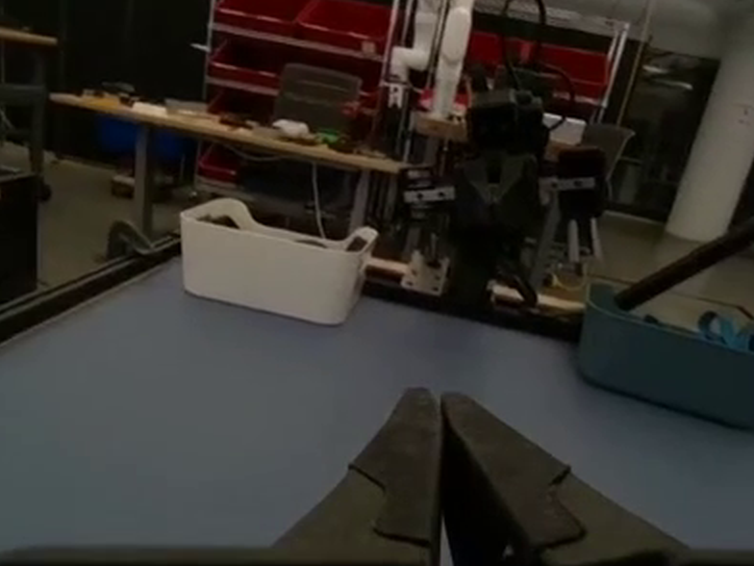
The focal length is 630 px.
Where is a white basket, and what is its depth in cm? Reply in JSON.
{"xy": [281, 272], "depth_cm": 63.1}
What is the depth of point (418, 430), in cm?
8.9
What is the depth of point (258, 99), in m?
3.601
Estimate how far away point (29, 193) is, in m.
2.339
